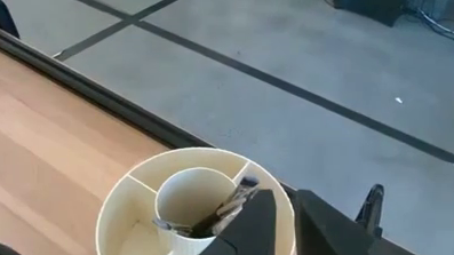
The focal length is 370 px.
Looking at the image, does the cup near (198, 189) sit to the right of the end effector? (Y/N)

N.

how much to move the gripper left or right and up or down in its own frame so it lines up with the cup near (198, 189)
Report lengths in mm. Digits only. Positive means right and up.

[-52, -70]

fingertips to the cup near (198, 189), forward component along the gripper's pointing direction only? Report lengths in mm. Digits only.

157

